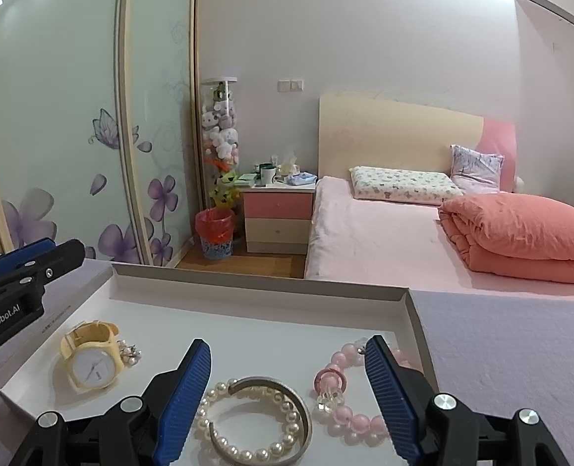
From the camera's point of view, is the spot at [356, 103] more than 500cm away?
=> No
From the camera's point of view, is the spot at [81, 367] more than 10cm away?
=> Yes
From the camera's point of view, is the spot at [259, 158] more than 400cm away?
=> No
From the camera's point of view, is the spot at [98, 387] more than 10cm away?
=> Yes
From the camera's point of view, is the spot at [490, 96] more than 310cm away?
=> No
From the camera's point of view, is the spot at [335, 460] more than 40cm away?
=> No
